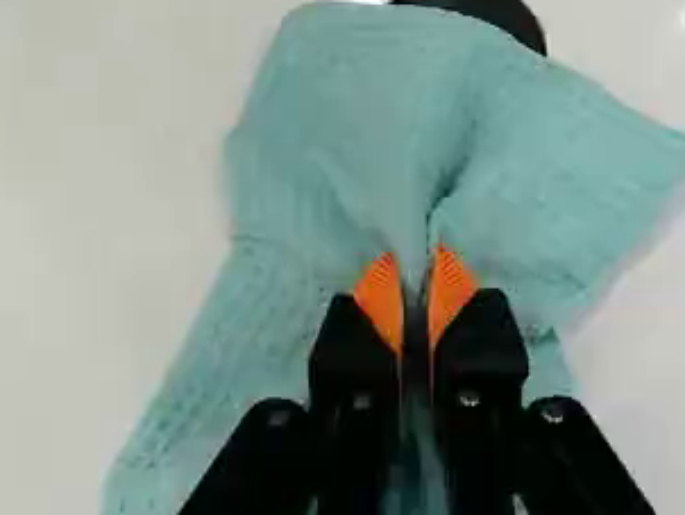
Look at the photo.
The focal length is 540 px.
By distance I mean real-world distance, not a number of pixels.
What distance separates the spot at (670,46) from the spot at (243,461)?
0.224 m

Give me the depth of the spot at (611,359).
0.189 m

Judging from the image, how far is the spot at (656,69) from the spot at (611,359)?
0.123 m

distance camera the spot at (683,307)
0.185 m

